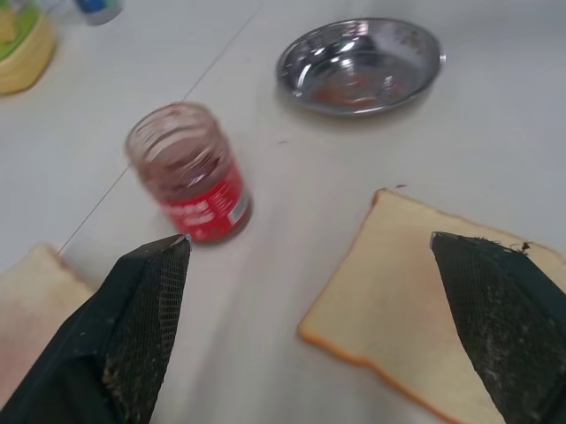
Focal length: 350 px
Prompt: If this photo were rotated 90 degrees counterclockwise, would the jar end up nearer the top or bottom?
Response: bottom

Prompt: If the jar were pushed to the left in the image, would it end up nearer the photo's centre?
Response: no

